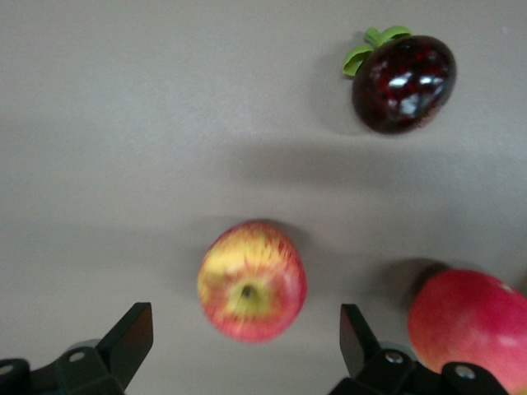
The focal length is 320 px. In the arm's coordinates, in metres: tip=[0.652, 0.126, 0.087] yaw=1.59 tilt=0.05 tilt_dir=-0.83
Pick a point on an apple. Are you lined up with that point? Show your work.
Apple: at (251, 276)
Spot straight below the gripper: (251, 294)
Offset right in the picture ≈ 0.000 m
Offset up in the picture ≈ 0.013 m
Picture right, in the arm's axes = (cos(yaw), sin(yaw)) = (cos(1.59), sin(1.59)) = (-0.019, 1.000)
Picture up, in the arm's axes = (-sin(yaw), cos(yaw)) = (-1.000, -0.019)
Move = offset right × picture right + offset up × picture up = 0.000 × (-0.019, 1.000) + 0.013 × (-1.000, -0.019) = (-0.013, 0.000) m
Target = tip + move = (0.652, 0.126) + (-0.013, 0.000) = (0.639, 0.126) m
Distance to move = √((-0.013)² + 0.000²) = 0.013 m
Lined up (within 0.02 m)? 0.013 < 0.02, so yes
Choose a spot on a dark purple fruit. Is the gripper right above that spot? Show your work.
Dark purple fruit: at (403, 82)
Spot straight below the gripper: (251, 294)
Offset right in the picture ≈ 0.091 m
Offset up in the picture ≈ 0.125 m
Picture right, in the arm's axes = (cos(yaw), sin(yaw)) = (cos(1.59), sin(1.59)) = (-0.019, 1.000)
Picture up, in the arm's axes = (-sin(yaw), cos(yaw)) = (-1.000, -0.019)
Move = offset right × picture right + offset up × picture up = 0.091 × (-0.019, 1.000) + 0.125 × (-1.000, -0.019) = (-0.127, 0.089) m
Target = tip + move = (0.652, 0.126) + (-0.127, 0.089) = (0.525, 0.215) m
Distance to move = √((-0.127)² + 0.089²) = 0.155 m
Lined up (within 0.02 m)? 0.155 ≥ 0.02, so no
